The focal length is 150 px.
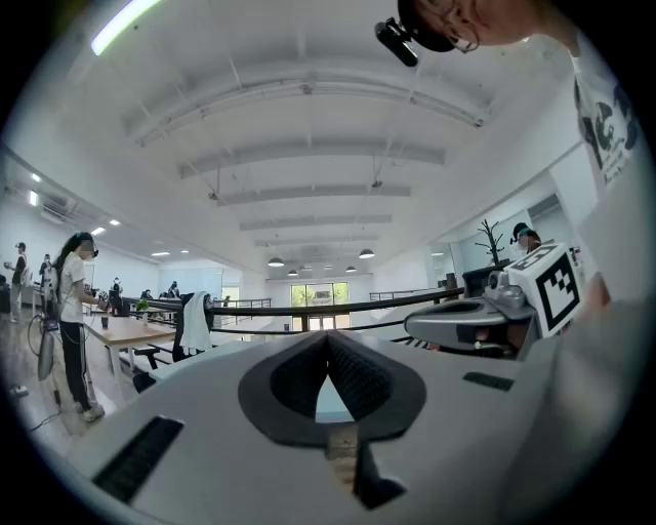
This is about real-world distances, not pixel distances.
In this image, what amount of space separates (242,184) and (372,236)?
5.05m

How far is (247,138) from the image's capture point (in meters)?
2.11

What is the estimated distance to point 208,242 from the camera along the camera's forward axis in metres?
3.51

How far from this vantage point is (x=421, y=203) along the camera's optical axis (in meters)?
3.89

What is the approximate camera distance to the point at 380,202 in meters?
4.47

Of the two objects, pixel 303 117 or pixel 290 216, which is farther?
pixel 290 216

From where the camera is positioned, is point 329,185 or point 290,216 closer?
point 329,185

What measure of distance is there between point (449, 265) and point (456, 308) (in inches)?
221.36

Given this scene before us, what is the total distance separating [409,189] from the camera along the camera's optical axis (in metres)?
3.90

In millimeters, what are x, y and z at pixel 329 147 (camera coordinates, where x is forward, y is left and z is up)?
(2482, -43, 2054)

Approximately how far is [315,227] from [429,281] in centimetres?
415.5

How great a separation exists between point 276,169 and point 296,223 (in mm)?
2241

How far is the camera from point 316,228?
557.3 centimetres

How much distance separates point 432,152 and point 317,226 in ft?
13.01

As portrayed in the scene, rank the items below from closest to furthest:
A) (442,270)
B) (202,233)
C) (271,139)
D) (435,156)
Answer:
(271,139)
(435,156)
(202,233)
(442,270)

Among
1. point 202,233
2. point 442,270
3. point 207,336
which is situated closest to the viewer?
point 207,336

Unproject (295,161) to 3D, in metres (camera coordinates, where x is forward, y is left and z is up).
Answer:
(2.895, 0.660, 2.038)

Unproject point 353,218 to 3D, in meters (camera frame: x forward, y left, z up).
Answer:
(5.245, -0.903, 1.383)

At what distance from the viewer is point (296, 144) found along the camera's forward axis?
2412 mm

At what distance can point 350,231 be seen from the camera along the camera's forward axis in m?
5.92

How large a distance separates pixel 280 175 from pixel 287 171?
0.22 m

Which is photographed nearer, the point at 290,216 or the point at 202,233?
the point at 202,233

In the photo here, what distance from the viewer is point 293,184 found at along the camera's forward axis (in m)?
3.60
